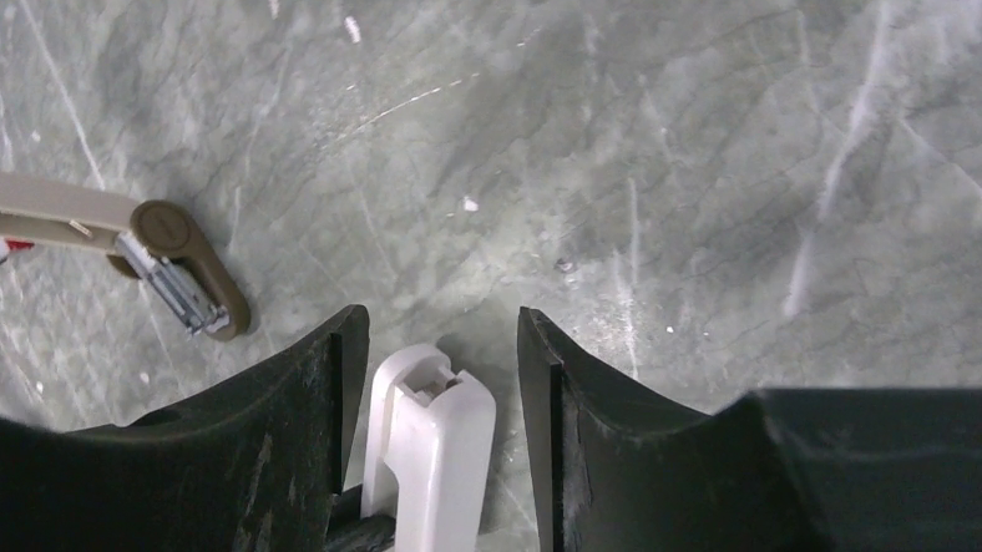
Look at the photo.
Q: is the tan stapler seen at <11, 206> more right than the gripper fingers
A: No.
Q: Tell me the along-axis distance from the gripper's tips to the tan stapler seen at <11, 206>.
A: Approximately 4.6 cm.
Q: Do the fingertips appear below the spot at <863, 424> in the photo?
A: No.
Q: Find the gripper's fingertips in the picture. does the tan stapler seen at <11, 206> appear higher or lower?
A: Higher.
